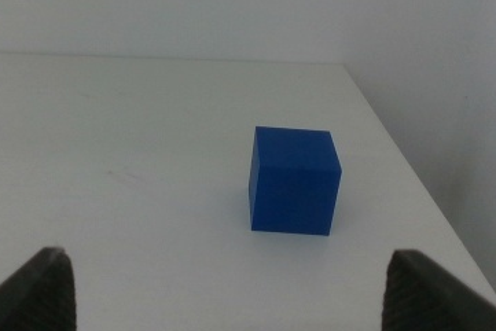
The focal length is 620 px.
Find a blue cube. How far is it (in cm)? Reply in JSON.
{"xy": [293, 179], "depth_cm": 36.9}
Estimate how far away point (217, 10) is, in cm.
62.5
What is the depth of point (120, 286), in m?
0.343
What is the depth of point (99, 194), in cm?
42.0
